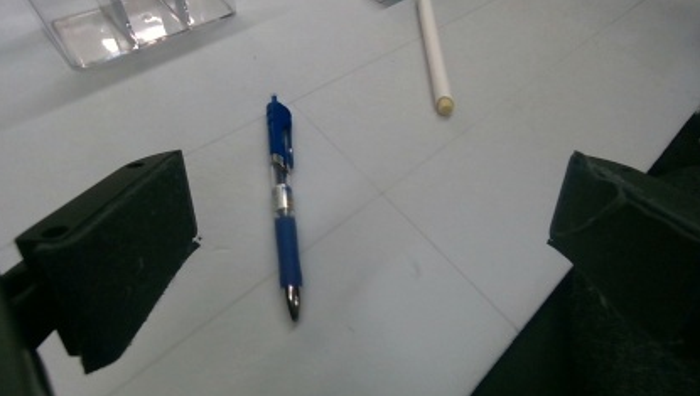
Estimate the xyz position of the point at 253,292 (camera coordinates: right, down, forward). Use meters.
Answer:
(-0.048, 0.047, 0.180)

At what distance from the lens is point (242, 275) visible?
184 mm

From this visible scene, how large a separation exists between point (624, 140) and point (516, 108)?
0.088 metres

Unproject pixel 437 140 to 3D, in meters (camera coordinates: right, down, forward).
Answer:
(0.061, -0.040, 0.253)

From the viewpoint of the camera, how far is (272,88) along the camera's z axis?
257mm

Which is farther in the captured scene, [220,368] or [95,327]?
[220,368]

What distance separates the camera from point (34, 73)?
0.230 meters

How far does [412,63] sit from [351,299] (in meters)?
0.200

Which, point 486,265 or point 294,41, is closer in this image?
point 486,265

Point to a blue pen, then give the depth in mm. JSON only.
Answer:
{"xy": [280, 218], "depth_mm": 195}

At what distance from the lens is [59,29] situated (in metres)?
0.253

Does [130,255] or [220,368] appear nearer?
[130,255]

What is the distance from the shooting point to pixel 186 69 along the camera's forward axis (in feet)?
0.832

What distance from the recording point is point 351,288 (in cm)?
18.9

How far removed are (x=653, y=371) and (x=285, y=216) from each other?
0.750 ft

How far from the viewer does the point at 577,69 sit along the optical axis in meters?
0.322

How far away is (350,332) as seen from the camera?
0.178m

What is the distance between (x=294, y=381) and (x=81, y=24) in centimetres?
28.5
